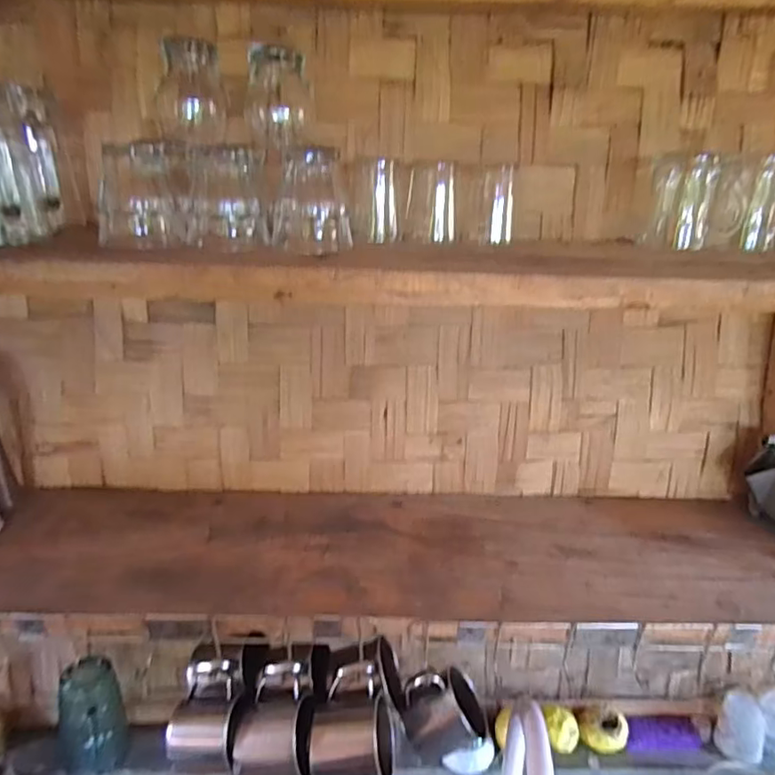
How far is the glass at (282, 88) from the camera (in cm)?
55.0
